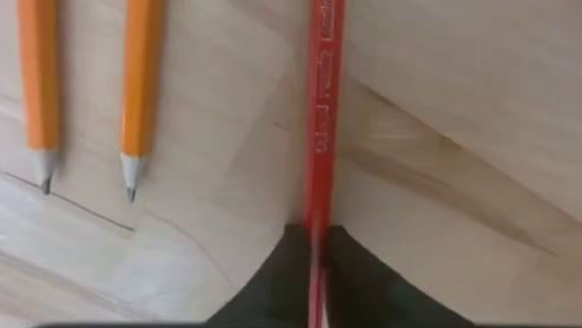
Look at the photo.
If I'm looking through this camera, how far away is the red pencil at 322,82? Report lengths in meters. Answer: The red pencil at 322,82 sits about 0.082 m away.
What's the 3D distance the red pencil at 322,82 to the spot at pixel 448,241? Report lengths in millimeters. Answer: About 53 mm.
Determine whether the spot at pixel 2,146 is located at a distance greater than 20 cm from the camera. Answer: no
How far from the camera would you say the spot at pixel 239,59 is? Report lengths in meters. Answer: Maybe 0.080 m.
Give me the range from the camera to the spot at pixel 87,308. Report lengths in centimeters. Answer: 10.1 cm, roughly.
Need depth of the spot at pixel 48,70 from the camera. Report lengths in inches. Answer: 3.1 in from the camera.
